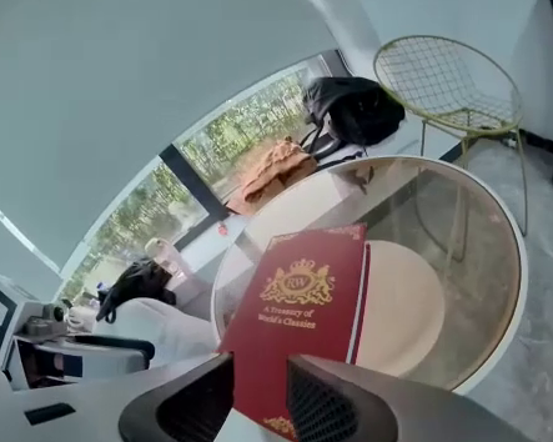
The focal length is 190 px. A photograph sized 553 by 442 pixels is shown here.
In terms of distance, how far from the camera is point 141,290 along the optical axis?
1.724ft

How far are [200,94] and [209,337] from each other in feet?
2.666

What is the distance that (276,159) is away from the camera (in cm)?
71.4

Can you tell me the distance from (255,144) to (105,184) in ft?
2.317

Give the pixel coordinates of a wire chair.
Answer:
[446,78]

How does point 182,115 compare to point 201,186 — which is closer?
point 182,115

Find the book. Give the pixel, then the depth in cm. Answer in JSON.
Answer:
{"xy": [296, 315], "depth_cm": 20.7}

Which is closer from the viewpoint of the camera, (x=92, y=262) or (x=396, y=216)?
(x=396, y=216)

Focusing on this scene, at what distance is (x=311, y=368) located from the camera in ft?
0.244

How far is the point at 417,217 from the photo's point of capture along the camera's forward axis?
444mm

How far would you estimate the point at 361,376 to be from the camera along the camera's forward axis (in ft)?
0.204

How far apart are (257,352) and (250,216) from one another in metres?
0.592

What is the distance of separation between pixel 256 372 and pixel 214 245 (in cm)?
61.8

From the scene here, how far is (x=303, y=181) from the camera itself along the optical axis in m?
0.608

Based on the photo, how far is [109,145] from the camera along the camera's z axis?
1.840ft

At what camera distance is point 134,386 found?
0.141 feet

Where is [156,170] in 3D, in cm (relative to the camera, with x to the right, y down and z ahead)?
(-51.7, -24.2, 74.5)

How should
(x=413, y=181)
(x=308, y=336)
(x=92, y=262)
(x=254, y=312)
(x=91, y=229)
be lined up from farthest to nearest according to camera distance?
(x=92, y=262), (x=91, y=229), (x=413, y=181), (x=254, y=312), (x=308, y=336)

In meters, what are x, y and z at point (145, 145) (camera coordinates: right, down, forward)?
(-0.484, -0.308, 0.620)
